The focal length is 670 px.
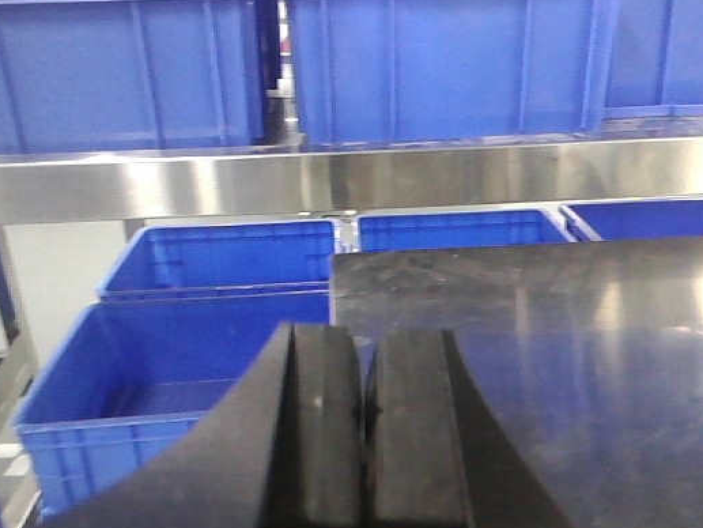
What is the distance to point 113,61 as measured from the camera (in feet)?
2.08

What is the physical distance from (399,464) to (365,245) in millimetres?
1340

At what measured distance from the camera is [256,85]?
0.68 meters

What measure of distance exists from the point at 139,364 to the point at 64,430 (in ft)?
1.12

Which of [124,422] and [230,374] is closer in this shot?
[124,422]

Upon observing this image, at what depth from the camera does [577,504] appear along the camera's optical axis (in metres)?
0.36

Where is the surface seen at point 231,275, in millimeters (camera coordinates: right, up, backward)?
(-261, -25, -1462)

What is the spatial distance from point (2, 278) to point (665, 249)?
1308mm

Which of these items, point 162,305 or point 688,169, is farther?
point 162,305

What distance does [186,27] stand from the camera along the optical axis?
24.54 inches

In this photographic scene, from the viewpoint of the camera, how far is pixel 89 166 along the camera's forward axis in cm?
62.6

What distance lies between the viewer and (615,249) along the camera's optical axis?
0.65 meters

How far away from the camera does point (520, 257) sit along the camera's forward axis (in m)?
0.65

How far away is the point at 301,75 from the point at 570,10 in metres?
0.27

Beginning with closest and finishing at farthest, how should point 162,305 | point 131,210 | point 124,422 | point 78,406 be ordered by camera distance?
point 131,210, point 124,422, point 78,406, point 162,305

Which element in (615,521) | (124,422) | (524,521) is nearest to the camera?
(524,521)

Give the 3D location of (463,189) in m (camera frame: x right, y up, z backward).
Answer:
(0.108, 0.072, -0.647)

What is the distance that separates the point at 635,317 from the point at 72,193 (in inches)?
20.09

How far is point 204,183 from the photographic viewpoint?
640 millimetres

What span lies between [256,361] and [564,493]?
31.3cm

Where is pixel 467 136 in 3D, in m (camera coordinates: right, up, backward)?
(0.120, 0.132, -0.693)

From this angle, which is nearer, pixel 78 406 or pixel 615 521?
pixel 615 521

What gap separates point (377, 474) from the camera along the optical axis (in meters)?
0.09
